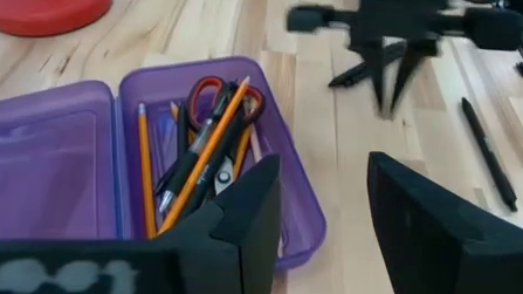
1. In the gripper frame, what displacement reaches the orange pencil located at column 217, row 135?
left by 7.8 centimeters, down by 8.2 centimeters, forward by 20.4 centimeters
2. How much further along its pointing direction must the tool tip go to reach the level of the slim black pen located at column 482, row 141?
27.1 centimeters
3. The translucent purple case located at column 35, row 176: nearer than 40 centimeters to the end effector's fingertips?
yes
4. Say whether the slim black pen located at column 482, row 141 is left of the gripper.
no
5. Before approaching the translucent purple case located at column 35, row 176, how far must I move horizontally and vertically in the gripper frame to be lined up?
left by 23.0 centimeters, down by 11.1 centimeters
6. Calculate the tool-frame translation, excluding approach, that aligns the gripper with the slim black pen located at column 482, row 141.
right by 19.1 centimeters, down by 12.0 centimeters
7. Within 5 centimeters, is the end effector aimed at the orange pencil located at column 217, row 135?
no
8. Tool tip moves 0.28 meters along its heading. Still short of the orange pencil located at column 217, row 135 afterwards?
no
